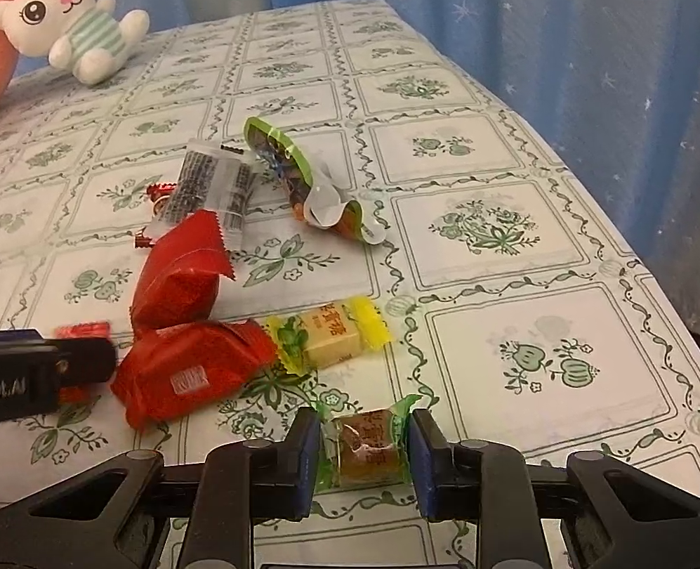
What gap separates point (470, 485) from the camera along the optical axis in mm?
91

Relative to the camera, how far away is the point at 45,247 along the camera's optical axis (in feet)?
0.947

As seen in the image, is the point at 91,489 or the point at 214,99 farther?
the point at 214,99

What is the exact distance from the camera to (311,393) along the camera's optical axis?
0.197 metres

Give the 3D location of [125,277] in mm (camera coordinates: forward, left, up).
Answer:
(258, 118, 4)

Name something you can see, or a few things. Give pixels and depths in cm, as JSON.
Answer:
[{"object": "worktop", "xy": [505, 147], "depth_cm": 31.6}, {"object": "small green-wrapped candy", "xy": [368, 446], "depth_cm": 13.2}, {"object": "yellow-ended sweet", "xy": [330, 334], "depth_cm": 20.4}]

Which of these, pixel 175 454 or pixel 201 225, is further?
pixel 201 225

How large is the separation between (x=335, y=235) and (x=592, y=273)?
0.128m

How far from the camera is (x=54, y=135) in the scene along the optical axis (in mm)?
412

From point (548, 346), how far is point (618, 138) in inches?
27.52

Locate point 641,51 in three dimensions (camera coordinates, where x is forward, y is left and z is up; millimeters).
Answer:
(634, -426, 346)

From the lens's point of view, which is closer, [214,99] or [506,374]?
[506,374]

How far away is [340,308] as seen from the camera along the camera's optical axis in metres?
0.213

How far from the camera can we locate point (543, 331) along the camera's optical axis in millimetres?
206

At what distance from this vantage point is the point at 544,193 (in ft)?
0.907

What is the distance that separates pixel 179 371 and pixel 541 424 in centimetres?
13.3

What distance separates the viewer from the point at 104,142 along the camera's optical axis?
1.243ft

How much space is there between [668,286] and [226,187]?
3.716ft
